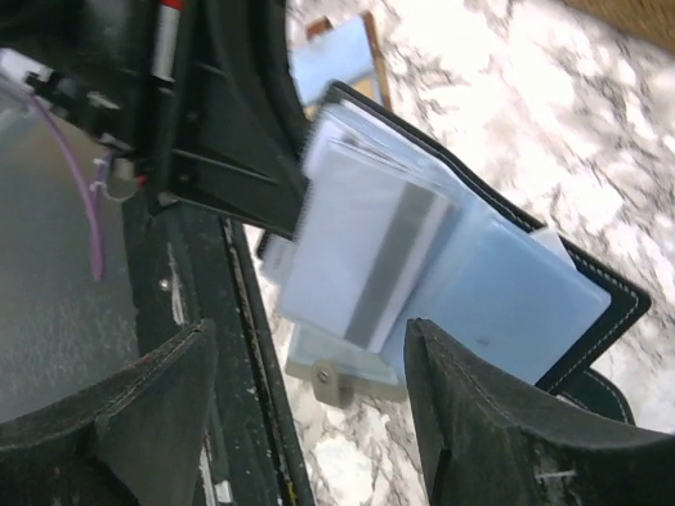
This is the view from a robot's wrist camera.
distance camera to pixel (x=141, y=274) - 53 centimeters
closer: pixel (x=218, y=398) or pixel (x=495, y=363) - Pixel (x=495, y=363)
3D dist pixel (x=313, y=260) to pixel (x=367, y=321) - 4 centimeters
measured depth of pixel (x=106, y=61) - 22 centimeters
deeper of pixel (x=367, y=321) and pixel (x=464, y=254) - Pixel (x=367, y=321)
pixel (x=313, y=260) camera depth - 23 centimeters
